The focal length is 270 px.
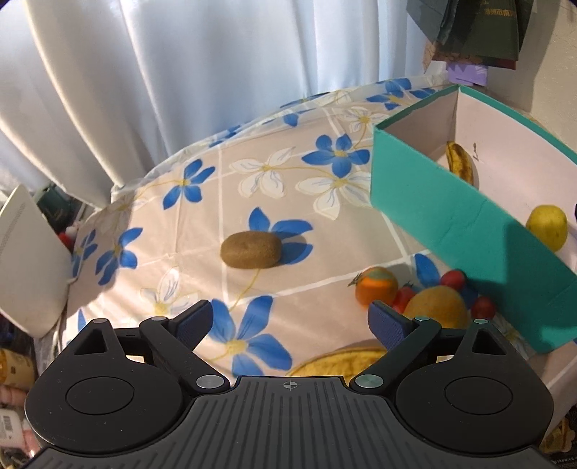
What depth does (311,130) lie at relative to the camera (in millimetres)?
433

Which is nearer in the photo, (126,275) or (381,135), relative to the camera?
(381,135)

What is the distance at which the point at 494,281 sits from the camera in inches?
7.80

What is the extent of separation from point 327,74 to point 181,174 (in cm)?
37.6

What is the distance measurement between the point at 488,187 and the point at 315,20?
438 millimetres

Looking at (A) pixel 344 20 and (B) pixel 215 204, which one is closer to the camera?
(B) pixel 215 204

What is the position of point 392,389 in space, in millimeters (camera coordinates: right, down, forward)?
(28, 41, 61)

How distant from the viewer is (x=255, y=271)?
298mm

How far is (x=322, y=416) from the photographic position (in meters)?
0.049

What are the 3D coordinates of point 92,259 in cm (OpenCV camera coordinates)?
(-32.9, 3.5, 36.5)

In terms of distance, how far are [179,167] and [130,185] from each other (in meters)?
0.111

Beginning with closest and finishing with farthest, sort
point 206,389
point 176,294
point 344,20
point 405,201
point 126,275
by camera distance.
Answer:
point 206,389, point 405,201, point 176,294, point 126,275, point 344,20

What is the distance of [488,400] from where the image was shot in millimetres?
44

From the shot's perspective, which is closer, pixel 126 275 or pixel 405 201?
pixel 405 201

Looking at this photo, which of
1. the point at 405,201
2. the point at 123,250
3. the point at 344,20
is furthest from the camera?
the point at 344,20

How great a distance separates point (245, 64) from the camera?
43.8cm

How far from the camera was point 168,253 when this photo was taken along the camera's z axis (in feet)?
1.107

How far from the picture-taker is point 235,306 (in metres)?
0.278

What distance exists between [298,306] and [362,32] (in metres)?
0.551

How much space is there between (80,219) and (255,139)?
1.383 feet

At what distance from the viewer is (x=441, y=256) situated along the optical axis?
25.6 centimetres

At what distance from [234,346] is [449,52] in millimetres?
568

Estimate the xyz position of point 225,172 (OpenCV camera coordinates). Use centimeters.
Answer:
(-10.0, -10.4, 41.2)
